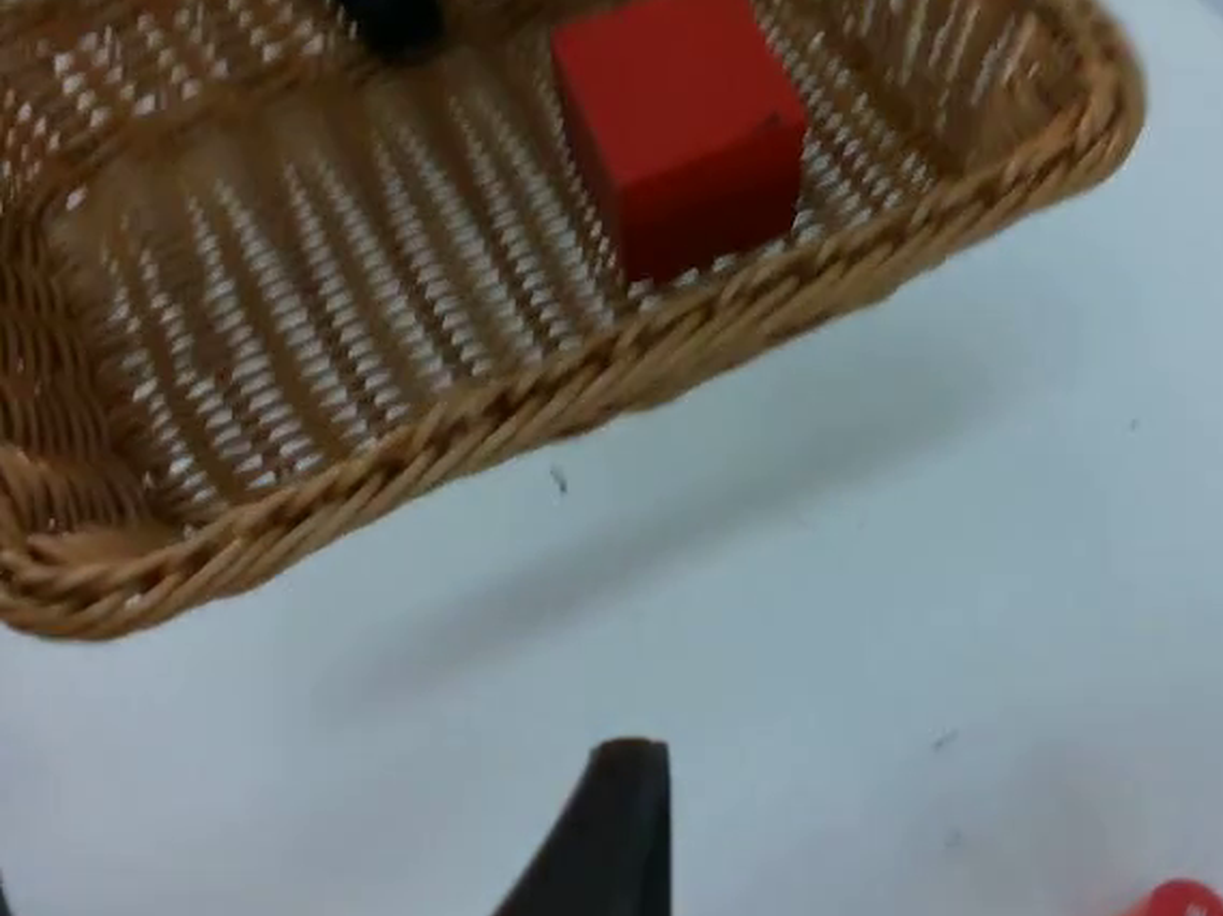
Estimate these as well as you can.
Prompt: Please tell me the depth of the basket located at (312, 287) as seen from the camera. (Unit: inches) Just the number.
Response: 15.2

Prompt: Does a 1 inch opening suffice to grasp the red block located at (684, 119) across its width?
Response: no

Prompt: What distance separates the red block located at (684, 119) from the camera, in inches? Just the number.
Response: 12.6

